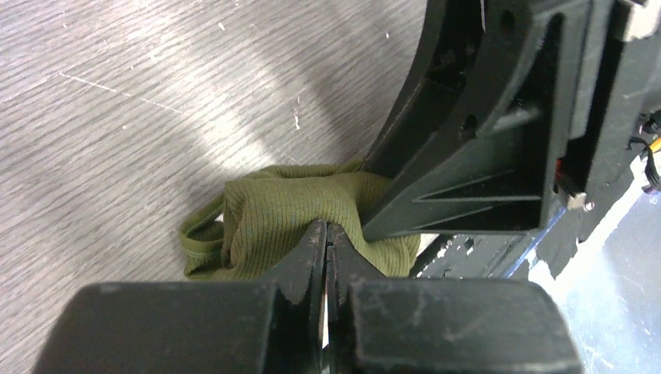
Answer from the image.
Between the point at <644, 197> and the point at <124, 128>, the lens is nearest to the point at <124, 128>.
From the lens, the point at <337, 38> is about 18.4 cm away.
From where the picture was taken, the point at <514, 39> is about 8.5 cm away.
